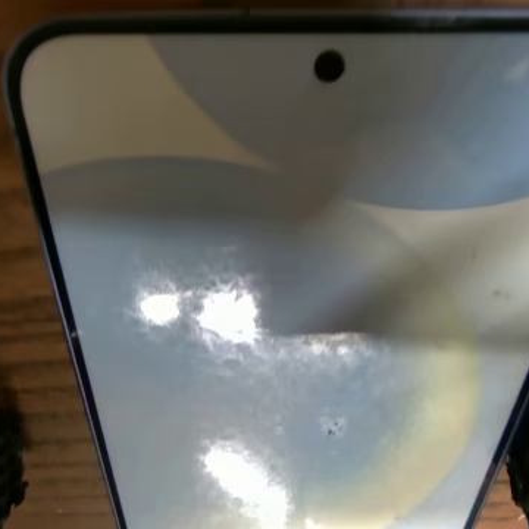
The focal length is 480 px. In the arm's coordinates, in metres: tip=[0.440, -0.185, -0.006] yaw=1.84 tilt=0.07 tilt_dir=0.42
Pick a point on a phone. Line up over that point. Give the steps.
Phone: at (324, 181)
Going straight down, the gripper lands at: (246, 434)
Error right in the image ≈ 0.011 m
Error up in the image ≈ 0.053 m
Image right, in the arm's axes = (cos(yaw), sin(yaw)) = (cos(1.84), sin(1.84)) = (-0.266, 0.964)
Image up, in the arm's axes = (-sin(yaw), cos(yaw)) = (-0.964, -0.266)
Move = error right × image right + error up × image up = 0.011 × (-0.266, 0.964) + 0.053 × (-0.964, -0.266) = (-0.054, -0.003) m
Goal = tip + move = (0.440, -0.185) + (-0.054, -0.003) = (0.386, -0.188) m
Length of the move = √((-0.054)² + (-0.003)²) = 0.054 m
Lined up to begin with (within 0.02 m)? 0.054 ≥ 0.02, so no
